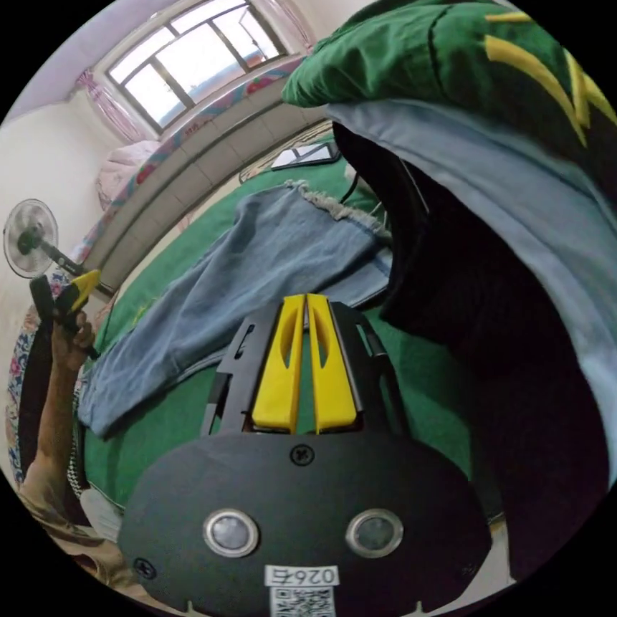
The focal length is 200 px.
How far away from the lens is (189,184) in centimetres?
103.2

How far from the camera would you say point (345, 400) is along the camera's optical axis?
66 millimetres

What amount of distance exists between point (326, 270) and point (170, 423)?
1.150ft

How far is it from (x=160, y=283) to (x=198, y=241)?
0.564 ft

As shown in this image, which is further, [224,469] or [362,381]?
[362,381]

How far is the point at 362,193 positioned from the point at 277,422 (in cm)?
38.1

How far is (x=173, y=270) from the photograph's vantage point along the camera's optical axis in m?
0.483

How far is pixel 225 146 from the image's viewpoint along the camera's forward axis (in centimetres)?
93.7

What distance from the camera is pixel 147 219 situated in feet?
3.513

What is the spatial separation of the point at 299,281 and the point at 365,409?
0.724 ft

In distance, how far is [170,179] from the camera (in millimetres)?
948

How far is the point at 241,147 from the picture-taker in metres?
0.975

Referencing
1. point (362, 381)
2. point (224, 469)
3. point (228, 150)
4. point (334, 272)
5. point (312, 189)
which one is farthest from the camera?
point (228, 150)

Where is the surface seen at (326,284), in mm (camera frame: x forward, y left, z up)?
(259, -23, 32)

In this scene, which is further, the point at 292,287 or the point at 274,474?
the point at 292,287

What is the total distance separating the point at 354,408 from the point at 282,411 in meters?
0.024

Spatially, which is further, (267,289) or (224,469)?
(267,289)

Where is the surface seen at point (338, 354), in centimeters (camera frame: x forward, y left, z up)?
(8.2, -1.3, -1.9)

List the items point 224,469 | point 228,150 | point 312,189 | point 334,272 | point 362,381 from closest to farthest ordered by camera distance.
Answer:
point 224,469 → point 362,381 → point 334,272 → point 312,189 → point 228,150

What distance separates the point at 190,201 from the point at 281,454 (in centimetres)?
155.2

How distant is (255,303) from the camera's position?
270 mm

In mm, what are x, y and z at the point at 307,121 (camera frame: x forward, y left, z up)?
(956, 8, 1206)

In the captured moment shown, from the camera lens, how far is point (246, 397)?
0.216ft
